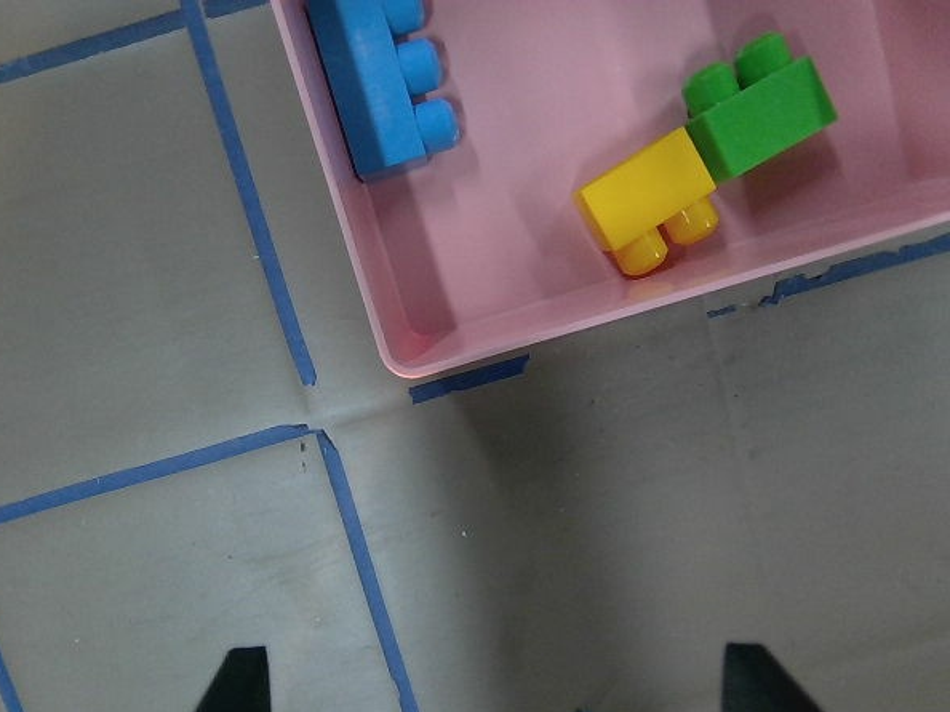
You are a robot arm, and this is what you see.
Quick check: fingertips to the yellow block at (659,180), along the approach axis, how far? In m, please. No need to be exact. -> 0.25 m
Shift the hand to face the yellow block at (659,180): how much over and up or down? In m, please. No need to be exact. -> 0.10 m right and 0.14 m up
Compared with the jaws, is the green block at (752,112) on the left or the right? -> right
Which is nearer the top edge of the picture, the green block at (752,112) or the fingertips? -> the green block at (752,112)
